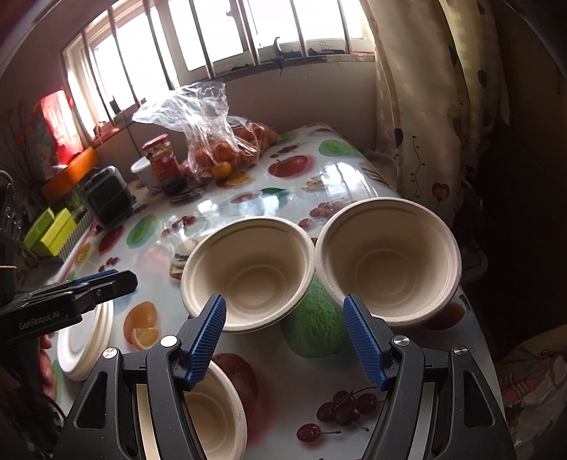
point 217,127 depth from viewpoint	425 mm
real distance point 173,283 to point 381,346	268 mm
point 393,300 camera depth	182 mm
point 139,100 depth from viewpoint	503 mm
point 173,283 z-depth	263 mm
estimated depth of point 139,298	255 mm
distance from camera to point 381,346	69 mm
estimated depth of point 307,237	201 mm
